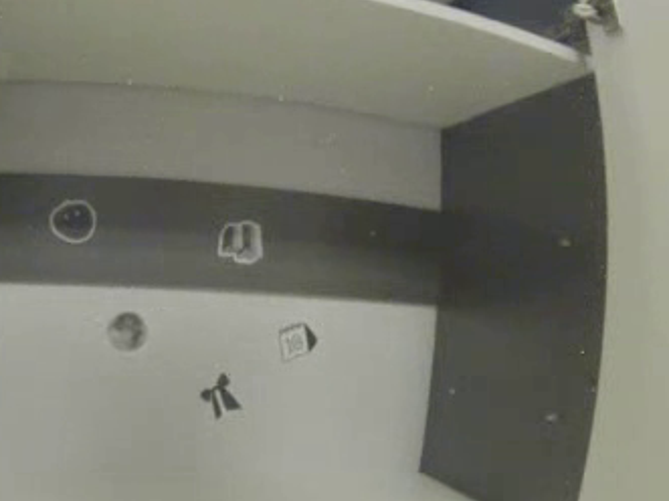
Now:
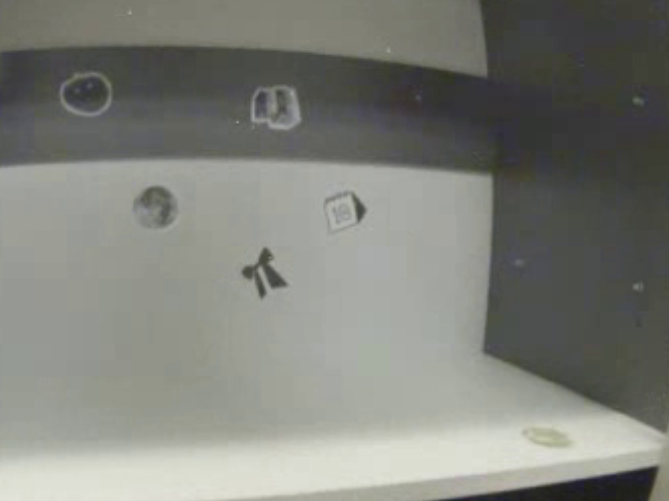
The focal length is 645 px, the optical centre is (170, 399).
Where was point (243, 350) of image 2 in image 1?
[197, 465]
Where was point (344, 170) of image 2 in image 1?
[300, 303]
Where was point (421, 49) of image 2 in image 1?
[380, 184]
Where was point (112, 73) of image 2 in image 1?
[97, 203]
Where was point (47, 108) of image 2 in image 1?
[38, 232]
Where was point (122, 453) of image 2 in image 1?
out of view
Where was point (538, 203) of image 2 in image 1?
[472, 334]
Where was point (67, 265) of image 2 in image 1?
[45, 378]
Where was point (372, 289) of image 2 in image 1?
[318, 410]
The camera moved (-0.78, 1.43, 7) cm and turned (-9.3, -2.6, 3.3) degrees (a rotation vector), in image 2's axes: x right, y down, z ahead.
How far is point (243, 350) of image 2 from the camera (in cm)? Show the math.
Same point in image 1: (197, 465)
Lens distortion: too large to triangulate
Depth by eye ≈ 59.3 cm
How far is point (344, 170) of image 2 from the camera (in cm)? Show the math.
Same point in image 1: (300, 303)
Lens distortion: too large to triangulate
Depth by eye ≈ 54.6 cm
